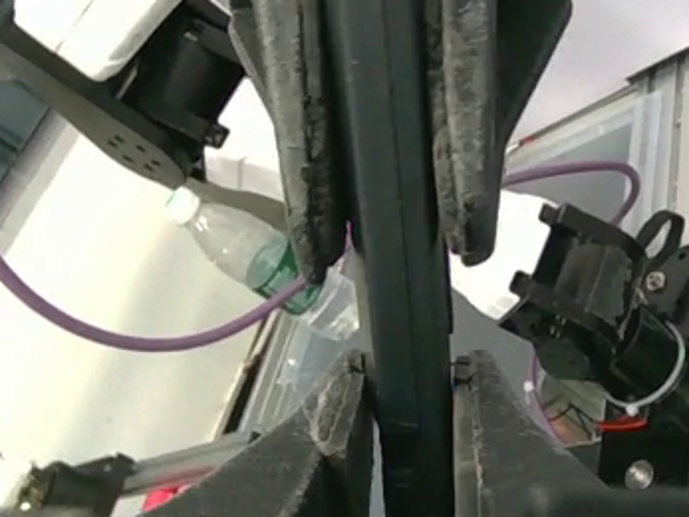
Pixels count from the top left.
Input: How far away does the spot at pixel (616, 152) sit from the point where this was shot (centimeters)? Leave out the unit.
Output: 73.3
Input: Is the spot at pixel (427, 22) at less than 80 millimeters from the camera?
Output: No
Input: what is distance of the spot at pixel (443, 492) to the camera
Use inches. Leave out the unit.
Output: 4.9
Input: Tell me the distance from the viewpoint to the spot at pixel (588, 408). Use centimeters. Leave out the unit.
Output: 58.4
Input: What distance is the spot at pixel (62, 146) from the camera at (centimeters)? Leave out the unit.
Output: 233.8
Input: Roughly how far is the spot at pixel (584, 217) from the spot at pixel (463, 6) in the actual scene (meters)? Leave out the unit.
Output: 0.402
